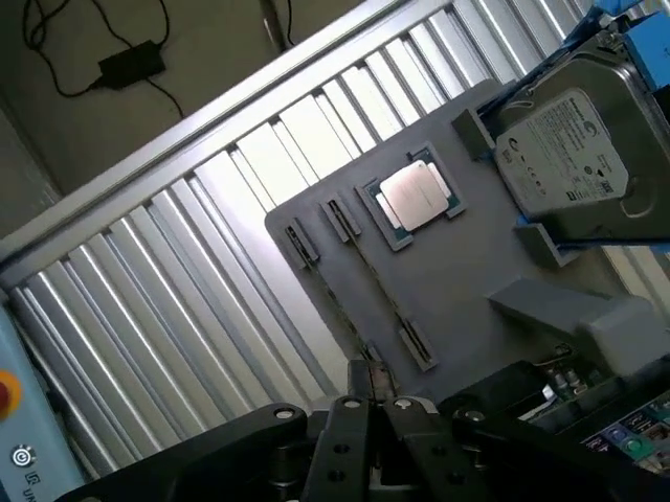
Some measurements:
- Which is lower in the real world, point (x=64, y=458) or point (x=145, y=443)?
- It's point (x=145, y=443).
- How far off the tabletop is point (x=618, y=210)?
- Its height is 10.9 cm.
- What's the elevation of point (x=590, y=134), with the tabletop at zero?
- Its height is 12.1 cm.
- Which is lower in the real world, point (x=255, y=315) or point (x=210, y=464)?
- It's point (x=255, y=315).
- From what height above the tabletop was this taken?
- The camera is at 32.5 cm.
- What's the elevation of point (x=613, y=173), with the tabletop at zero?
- It's 12.1 cm up.
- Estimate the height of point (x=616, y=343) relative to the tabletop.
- It's 14.6 cm up.
